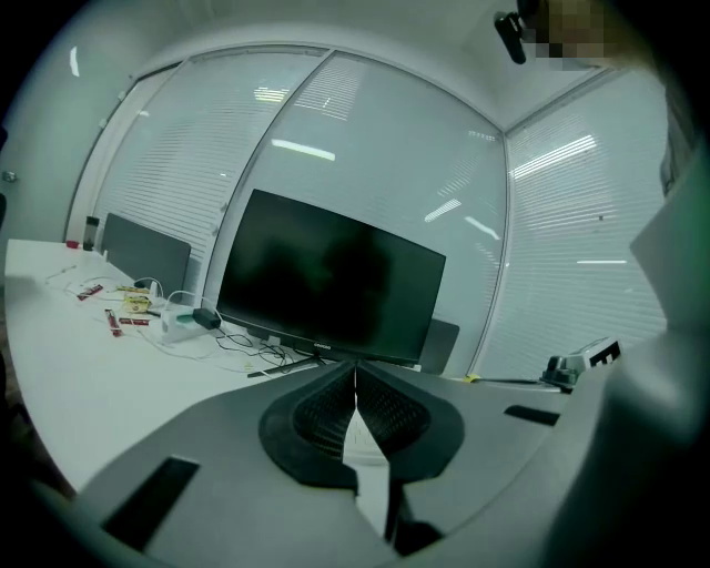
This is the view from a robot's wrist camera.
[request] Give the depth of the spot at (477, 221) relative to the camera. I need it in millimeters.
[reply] 690 millimeters or so.
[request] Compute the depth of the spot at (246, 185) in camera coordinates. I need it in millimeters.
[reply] Looks like 523 millimeters.
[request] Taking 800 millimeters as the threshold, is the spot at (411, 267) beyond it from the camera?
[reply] Nope
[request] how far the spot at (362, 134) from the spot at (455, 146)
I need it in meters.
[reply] 0.509 meters
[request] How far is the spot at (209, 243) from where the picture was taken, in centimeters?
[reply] The camera is 49.6 centimeters from the spot at (209, 243).
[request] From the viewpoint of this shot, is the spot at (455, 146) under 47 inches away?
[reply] Yep
